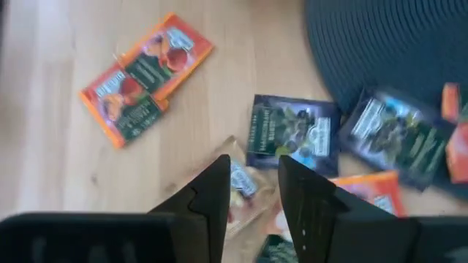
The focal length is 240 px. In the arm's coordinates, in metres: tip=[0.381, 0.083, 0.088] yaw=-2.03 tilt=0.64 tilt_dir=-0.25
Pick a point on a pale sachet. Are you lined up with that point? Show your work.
Pale sachet: pixel (238, 175)
Where the gripper would land, going straight down: (263, 182)
Gap right in the picture ≈ -0.021 m
Gap up in the picture ≈ 0.005 m
Picture right, in the arm's axes = (cos(yaw), sin(yaw)) = (cos(-2.03), sin(-2.03)) = (-0.443, -0.896)
Picture up, in the arm's axes = (-sin(yaw), cos(yaw)) = (0.896, -0.443)
Move = gap right × picture right + gap up × picture up = -0.021 × (-0.443, -0.896) + 0.005 × (0.896, -0.443) = (0.014, 0.017) m
New position = tip + move = (0.381, 0.083) + (0.014, 0.017) = (0.395, 0.100) m
Length of the move = √(0.014² + 0.017²) = 0.022 m
Lined up (within 0.02 m)? 0.022 ≥ 0.02, so no
